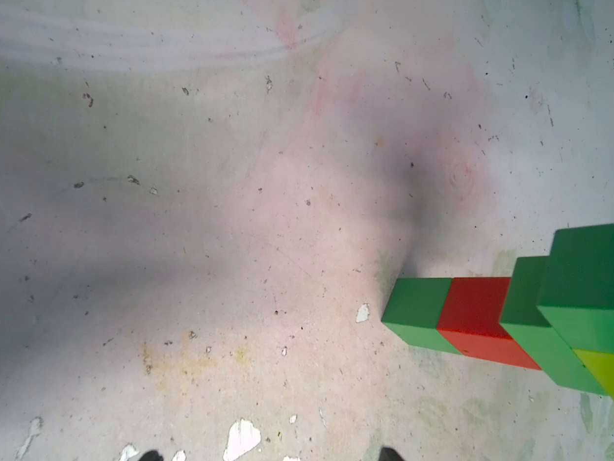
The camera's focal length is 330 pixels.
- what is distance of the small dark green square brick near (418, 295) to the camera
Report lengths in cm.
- 20cm.
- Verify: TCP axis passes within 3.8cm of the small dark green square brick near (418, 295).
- No.
